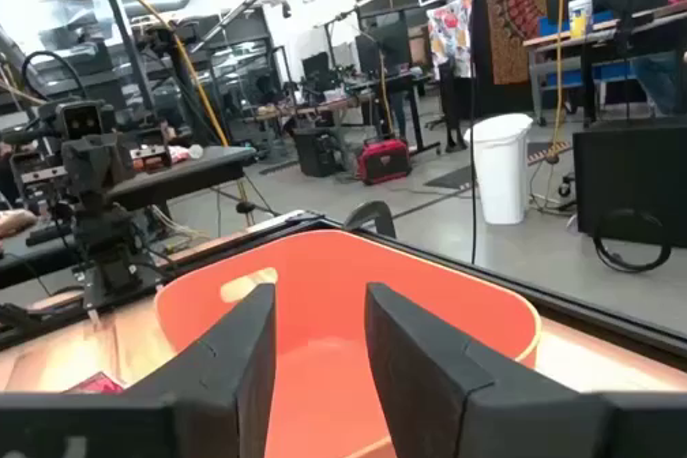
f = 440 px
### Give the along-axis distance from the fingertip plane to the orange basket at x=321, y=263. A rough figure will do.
~29 cm

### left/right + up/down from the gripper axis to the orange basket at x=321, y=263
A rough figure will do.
right: 2 cm, then down: 13 cm

